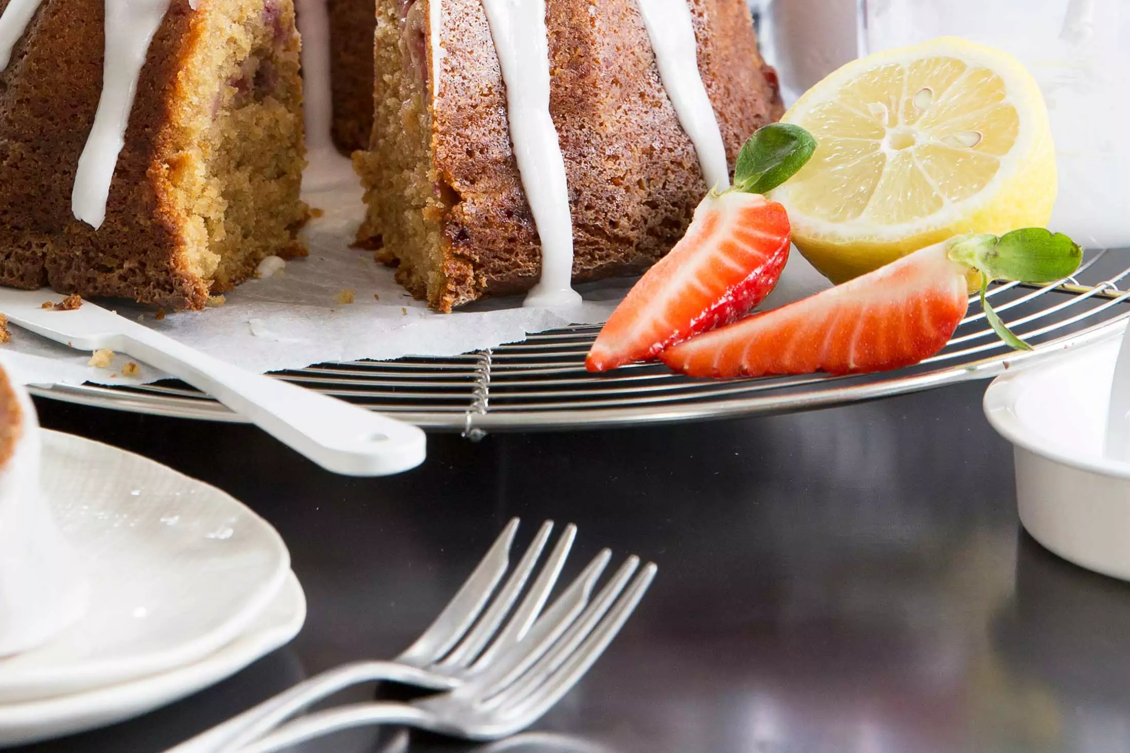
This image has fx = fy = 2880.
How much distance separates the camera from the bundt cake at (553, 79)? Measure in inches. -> about 30.3 in
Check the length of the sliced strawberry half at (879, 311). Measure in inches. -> about 3.8 in
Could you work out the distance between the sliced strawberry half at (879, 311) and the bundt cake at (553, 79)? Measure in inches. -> about 5.5 in
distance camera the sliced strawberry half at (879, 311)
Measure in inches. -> about 26.2 in
